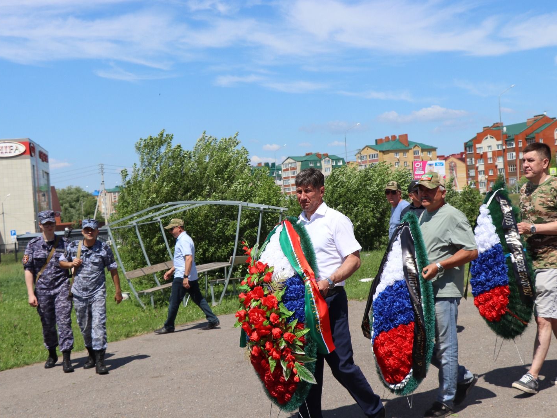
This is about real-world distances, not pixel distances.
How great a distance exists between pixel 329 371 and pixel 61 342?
367 centimetres

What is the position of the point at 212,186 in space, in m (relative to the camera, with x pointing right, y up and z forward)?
(-1.99, 0.69, 18.16)

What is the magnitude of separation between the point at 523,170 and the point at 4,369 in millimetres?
7219

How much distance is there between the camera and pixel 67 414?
19.0 ft

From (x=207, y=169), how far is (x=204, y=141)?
6.09ft

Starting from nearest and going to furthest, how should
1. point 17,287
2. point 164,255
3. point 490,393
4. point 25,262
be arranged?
point 490,393 → point 25,262 → point 164,255 → point 17,287

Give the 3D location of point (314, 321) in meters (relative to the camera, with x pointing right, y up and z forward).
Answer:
(0.26, -0.80, 4.27)

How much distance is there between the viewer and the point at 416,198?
6.14 meters

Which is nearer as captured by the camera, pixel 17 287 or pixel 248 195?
pixel 248 195

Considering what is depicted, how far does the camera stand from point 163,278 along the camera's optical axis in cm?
1628

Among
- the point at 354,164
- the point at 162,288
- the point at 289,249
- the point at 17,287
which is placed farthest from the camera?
the point at 354,164

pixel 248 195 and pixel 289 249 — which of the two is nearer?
pixel 289 249

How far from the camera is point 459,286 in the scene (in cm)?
491

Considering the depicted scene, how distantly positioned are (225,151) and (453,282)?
15.3 meters

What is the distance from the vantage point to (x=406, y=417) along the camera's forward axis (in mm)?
4886

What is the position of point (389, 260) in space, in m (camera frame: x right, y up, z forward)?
(0.89, -0.42, 4.85)

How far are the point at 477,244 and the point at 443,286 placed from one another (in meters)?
0.77

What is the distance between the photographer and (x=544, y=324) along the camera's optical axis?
5297 millimetres

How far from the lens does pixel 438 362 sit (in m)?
4.87

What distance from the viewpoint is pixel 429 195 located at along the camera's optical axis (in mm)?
5017

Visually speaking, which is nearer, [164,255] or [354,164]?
[164,255]

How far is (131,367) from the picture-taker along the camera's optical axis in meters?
7.71

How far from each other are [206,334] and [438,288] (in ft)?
18.1
